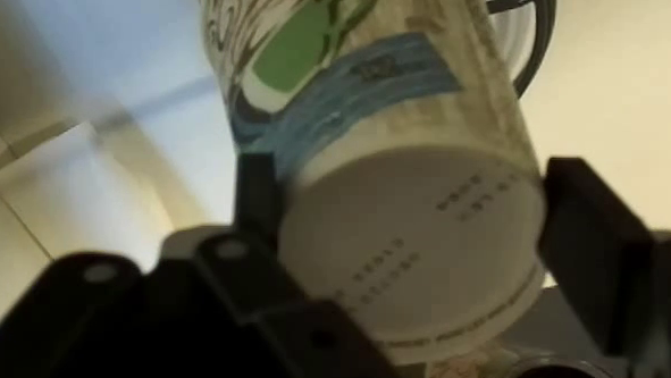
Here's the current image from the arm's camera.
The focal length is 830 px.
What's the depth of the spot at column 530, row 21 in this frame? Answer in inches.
It's 17 inches away.

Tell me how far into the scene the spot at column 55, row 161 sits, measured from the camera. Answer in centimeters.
Depth: 51 centimeters.

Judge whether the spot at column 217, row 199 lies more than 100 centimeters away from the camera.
No.

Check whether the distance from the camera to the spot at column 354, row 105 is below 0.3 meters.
Yes.

